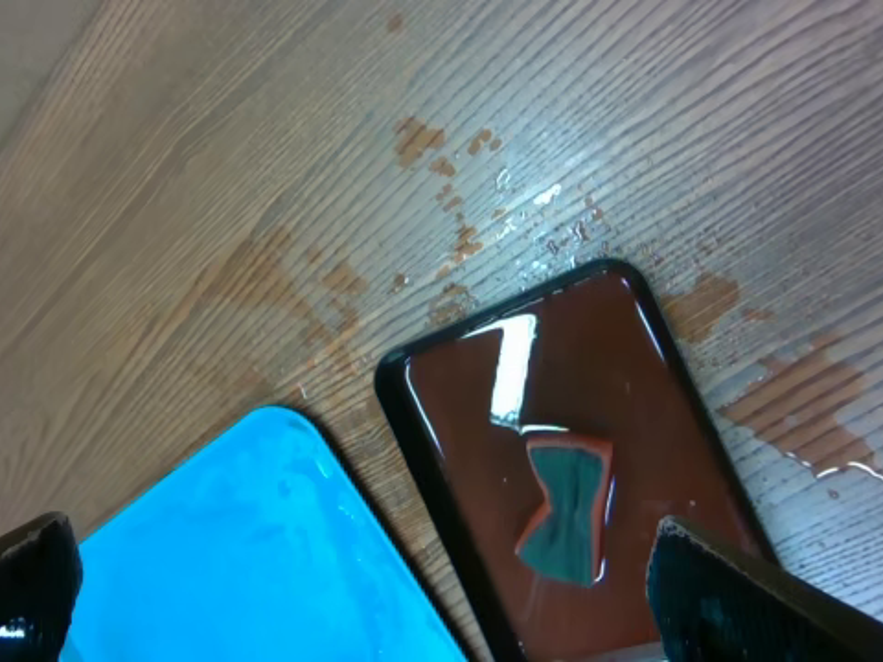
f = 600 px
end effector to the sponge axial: 24.1 centimeters
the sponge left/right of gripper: right
